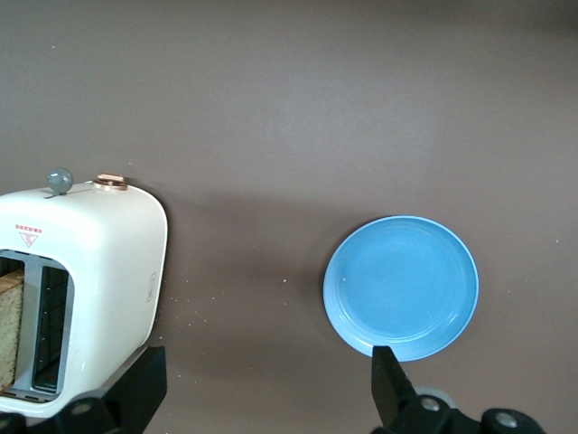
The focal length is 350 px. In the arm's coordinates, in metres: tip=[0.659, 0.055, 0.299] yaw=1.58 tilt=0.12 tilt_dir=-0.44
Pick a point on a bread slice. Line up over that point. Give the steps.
Bread slice: at (11, 282)
Spot straight below the gripper: (295, 223)
Offset right in the image ≈ -0.254 m
Offset up in the image ≈ -0.018 m
Image right, in the arm's axes = (cos(yaw), sin(yaw)) = (cos(1.58), sin(1.58)) = (-0.009, 1.000)
Image up, in the arm's axes = (-sin(yaw), cos(yaw)) = (-1.000, -0.009)
Move = offset right * image right + offset up * image up = -0.254 * (-0.009, 1.000) + (-0.018) * (-1.000, -0.009) = (0.020, -0.254) m
New position = tip + move = (0.659, 0.055) + (0.020, -0.254) = (0.679, -0.199) m
Distance to move = sqrt(0.020^2 + (-0.254)^2) = 0.255 m
Lined up to begin with (within 0.02 m)? 0.255 >= 0.02, so no
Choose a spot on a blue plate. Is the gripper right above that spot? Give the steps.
Blue plate: at (400, 285)
Spot straight below the gripper: (295, 223)
Offset right in the image ≈ 0.139 m
Offset up in the image ≈ -0.086 m
Image right, in the arm's axes = (cos(yaw), sin(yaw)) = (cos(1.58), sin(1.58)) = (-0.009, 1.000)
Image up, in the arm's axes = (-sin(yaw), cos(yaw)) = (-1.000, -0.009)
Move = offset right * image right + offset up * image up = 0.139 * (-0.009, 1.000) + (-0.086) * (-1.000, -0.009) = (0.085, 0.140) m
New position = tip + move = (0.659, 0.055) + (0.085, 0.140) = (0.744, 0.195) m
Distance to move = sqrt(0.085^2 + 0.140^2) = 0.164 m
Lined up (within 0.02 m)? 0.164 >= 0.02, so no
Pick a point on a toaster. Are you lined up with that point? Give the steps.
Toaster: at (87, 244)
Spot straight below the gripper: (295, 223)
Offset right in the image ≈ -0.180 m
Offset up in the image ≈ 0.017 m (as if seen from straight overhead; perspective puts the point's pixel below the landing spot)
Image right, in the arm's axes = (cos(yaw), sin(yaw)) = (cos(1.58), sin(1.58)) = (-0.009, 1.000)
Image up, in the arm's axes = (-sin(yaw), cos(yaw)) = (-1.000, -0.009)
Move = offset right * image right + offset up * image up = -0.180 * (-0.009, 1.000) + 0.017 * (-1.000, -0.009) = (-0.015, -0.180) m
New position = tip + move = (0.659, 0.055) + (-0.015, -0.180) = (0.644, -0.125) m
Distance to move = sqrt((-0.015)^2 + (-0.180)^2) = 0.181 m
Lined up (within 0.02 m)? 0.181 >= 0.02, so no
